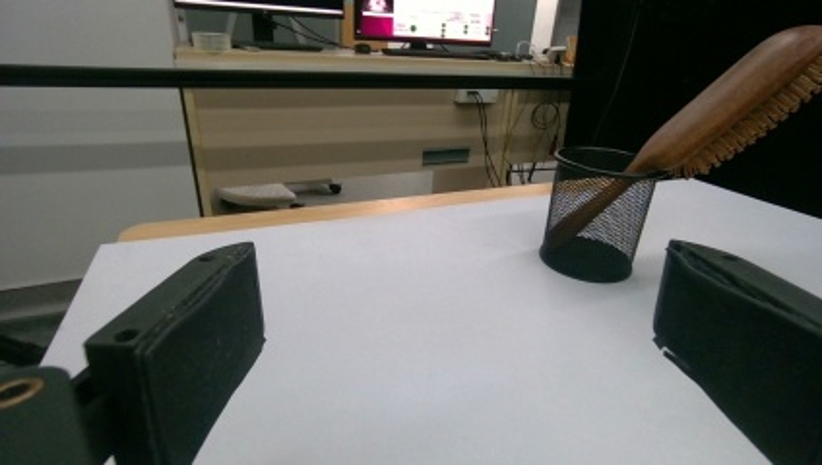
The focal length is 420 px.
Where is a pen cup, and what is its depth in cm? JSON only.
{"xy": [603, 196], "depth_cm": 33.1}
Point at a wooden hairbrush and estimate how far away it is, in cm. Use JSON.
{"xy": [760, 92], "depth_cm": 28.1}
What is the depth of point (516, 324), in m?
0.30
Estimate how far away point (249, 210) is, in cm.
199.0
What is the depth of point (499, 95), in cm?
164.7
